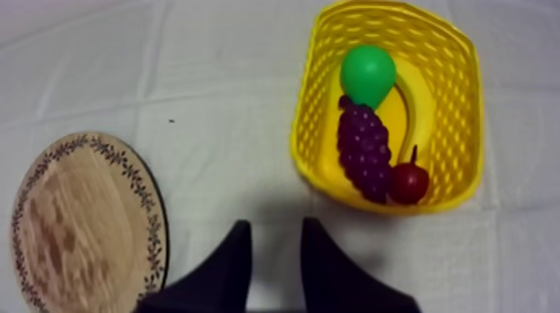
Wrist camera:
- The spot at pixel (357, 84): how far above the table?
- about 51 mm
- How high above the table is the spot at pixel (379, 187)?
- about 43 mm
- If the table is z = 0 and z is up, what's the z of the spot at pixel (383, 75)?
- about 59 mm
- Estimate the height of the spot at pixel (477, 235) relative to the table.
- about 0 mm
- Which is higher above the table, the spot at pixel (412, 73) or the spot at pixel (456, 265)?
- the spot at pixel (412, 73)
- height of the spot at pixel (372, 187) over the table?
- about 43 mm
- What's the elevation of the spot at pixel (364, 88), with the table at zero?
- about 50 mm
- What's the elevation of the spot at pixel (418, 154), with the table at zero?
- about 20 mm
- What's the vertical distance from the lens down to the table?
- about 358 mm
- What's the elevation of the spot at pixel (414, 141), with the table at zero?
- about 25 mm
